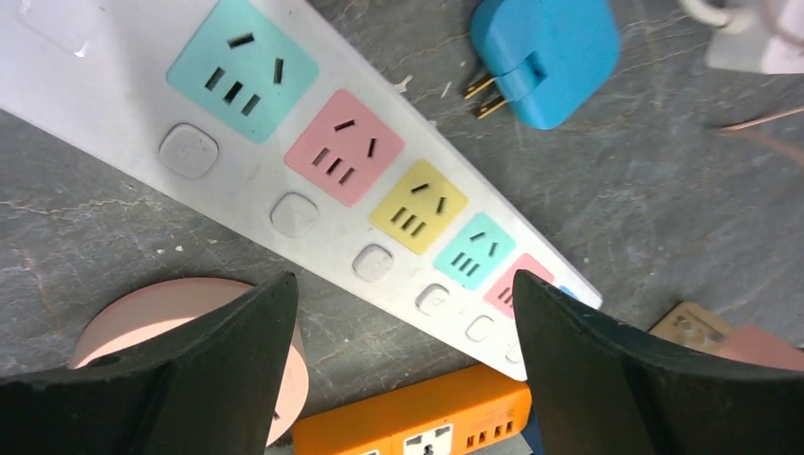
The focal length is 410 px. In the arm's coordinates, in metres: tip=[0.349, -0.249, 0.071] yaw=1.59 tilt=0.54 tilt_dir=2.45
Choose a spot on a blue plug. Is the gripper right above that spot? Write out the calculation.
Blue plug: at (545, 42)
Going straight down, the gripper lands at: (377, 241)
Gap right in the image ≈ 0.081 m
Gap up in the image ≈ 0.075 m
Image right, in the arm's axes = (cos(yaw), sin(yaw)) = (cos(1.59), sin(1.59)) = (-0.019, 1.000)
Image up, in the arm's axes = (-sin(yaw), cos(yaw)) = (-1.000, -0.019)
Move = gap right · image right + gap up · image up = 0.081 · (-0.019, 1.000) + 0.075 · (-1.000, -0.019) = (-0.077, 0.080) m
Target = tip + move = (0.349, -0.249) + (-0.077, 0.080) = (0.272, -0.169) m
Length of the move = √((-0.077)² + 0.080²) = 0.111 m
Lined up (within 0.02 m)? 0.111 ≥ 0.02, so no
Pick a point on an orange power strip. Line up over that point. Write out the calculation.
Orange power strip: at (459, 411)
Going straight down, the gripper lands at: (377, 241)
Gap right in the image ≈ 0.050 m
Gap up in the image ≈ -0.138 m
Image right, in the arm's axes = (cos(yaw), sin(yaw)) = (cos(1.59), sin(1.59)) = (-0.019, 1.000)
Image up, in the arm's axes = (-sin(yaw), cos(yaw)) = (-1.000, -0.019)
Move = gap right · image right + gap up · image up = 0.050 · (-0.019, 1.000) + (-0.138) · (-1.000, -0.019) = (0.137, 0.053) m
Target = tip + move = (0.349, -0.249) + (0.137, 0.053) = (0.486, -0.196) m
Length of the move = √(0.137² + 0.053²) = 0.147 m
Lined up before the move (within 0.02 m)? 0.147 ≥ 0.02, so no
